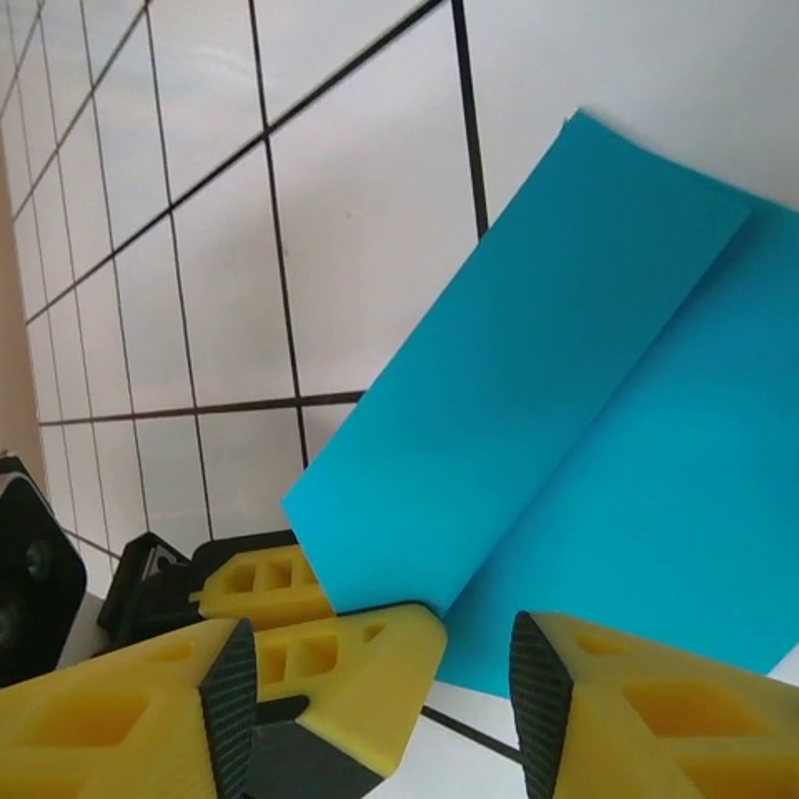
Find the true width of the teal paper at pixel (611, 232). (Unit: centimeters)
4.0 centimeters

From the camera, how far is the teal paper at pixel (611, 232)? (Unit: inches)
5.0 inches

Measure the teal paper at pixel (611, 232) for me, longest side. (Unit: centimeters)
11.9 centimeters

